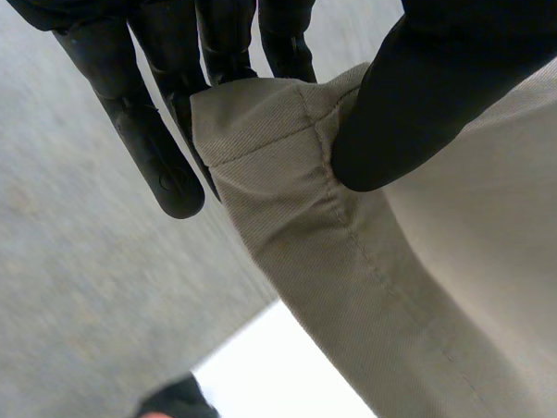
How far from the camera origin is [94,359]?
599mm

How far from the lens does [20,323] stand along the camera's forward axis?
558mm

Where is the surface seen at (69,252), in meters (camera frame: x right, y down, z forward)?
(-0.341, 0.070, 0.589)

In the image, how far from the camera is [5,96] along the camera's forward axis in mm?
559

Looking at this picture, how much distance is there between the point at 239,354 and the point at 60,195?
39.7cm

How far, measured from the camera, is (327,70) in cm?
80.5

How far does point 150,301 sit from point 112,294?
64 mm

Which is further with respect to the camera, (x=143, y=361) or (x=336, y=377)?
(x=143, y=361)

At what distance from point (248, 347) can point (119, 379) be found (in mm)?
225

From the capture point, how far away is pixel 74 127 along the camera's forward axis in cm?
59.7

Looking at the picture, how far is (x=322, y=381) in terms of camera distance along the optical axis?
0.44m

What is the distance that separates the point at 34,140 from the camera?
1.881 ft

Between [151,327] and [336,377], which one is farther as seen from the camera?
[151,327]

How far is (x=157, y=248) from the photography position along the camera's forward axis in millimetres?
646

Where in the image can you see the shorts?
(287, 171)

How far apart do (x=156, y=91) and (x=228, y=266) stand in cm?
34.9

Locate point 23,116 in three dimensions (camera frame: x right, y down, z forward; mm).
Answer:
(-402, -145, 568)
